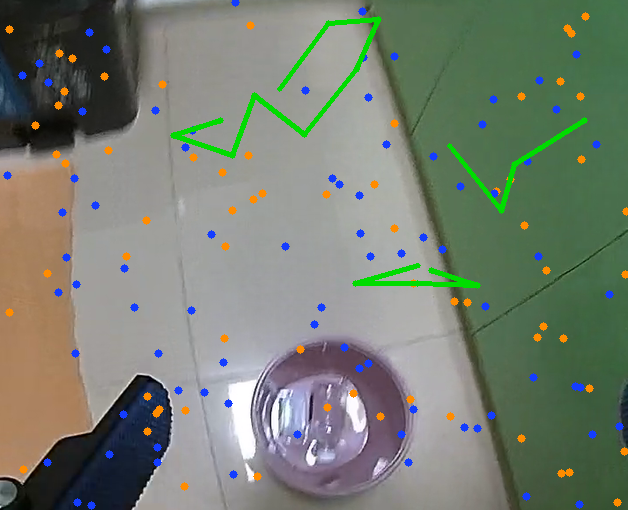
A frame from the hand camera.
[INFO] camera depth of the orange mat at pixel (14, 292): 90.3 centimetres
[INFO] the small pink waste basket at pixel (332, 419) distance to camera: 82.2 centimetres
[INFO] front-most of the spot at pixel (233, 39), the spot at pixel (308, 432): the spot at pixel (308, 432)
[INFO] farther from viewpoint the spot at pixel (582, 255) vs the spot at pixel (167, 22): the spot at pixel (167, 22)
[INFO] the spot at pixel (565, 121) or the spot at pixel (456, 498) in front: the spot at pixel (565, 121)
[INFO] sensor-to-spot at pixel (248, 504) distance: 80.7 centimetres
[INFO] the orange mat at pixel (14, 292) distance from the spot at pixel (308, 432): 59.4 centimetres
